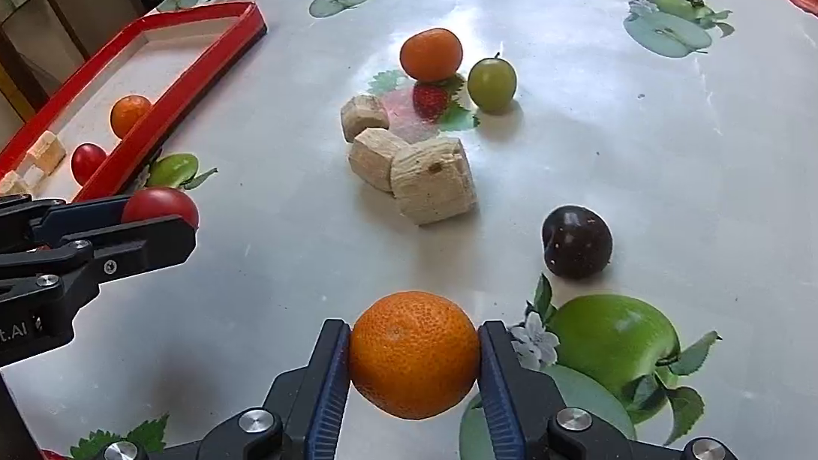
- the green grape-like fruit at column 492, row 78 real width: 2.5cm
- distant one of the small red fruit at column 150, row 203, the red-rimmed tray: The red-rimmed tray
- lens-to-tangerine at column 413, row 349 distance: 10.5cm
